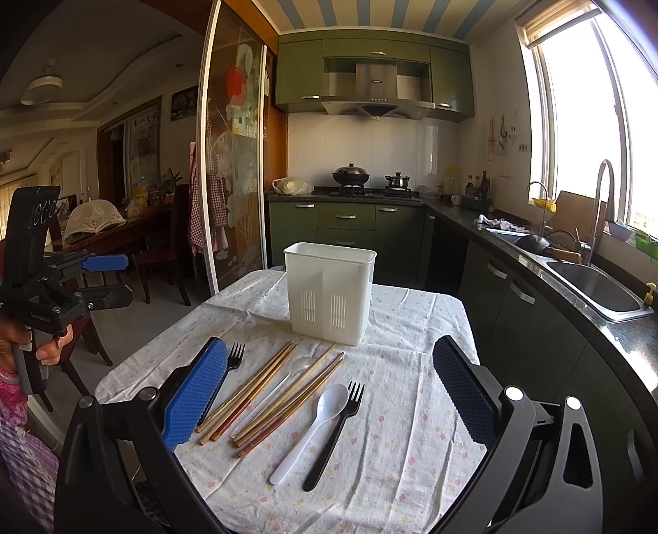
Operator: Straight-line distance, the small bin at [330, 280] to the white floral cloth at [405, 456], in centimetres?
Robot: 27 centimetres.
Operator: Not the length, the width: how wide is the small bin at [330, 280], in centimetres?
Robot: 14 centimetres.
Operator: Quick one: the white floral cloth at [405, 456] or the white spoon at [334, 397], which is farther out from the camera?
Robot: The white spoon.
